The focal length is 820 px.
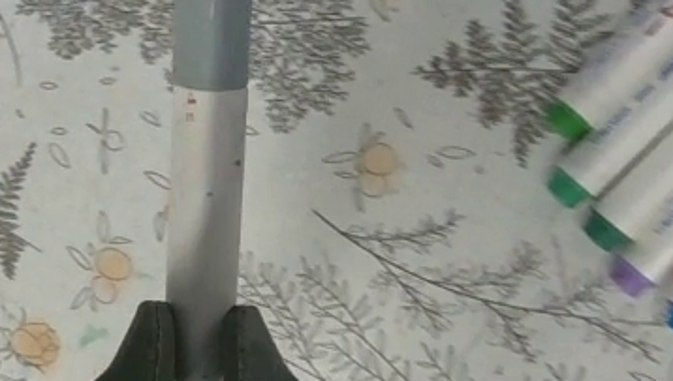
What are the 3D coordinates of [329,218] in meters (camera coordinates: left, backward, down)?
(0.003, -0.253, 0.009)

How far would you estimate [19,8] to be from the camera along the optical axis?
0.857 ft

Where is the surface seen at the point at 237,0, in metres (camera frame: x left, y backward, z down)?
(0.016, -0.128, -0.030)

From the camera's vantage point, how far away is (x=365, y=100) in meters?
0.247

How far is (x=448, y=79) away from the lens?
0.797 feet

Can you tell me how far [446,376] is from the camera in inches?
9.95

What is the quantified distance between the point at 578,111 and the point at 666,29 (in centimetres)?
2.9

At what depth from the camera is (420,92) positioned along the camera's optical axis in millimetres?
245

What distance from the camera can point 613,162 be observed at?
0.747 feet

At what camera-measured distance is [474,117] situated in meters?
0.243

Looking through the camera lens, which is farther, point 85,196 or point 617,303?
point 85,196

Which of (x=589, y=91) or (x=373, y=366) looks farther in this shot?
(x=373, y=366)

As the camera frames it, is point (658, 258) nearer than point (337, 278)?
Yes

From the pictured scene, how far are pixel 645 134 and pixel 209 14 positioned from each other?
0.461 feet

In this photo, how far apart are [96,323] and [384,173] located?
0.110 m

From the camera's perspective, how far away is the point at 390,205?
24.9cm

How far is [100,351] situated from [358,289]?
0.092 m
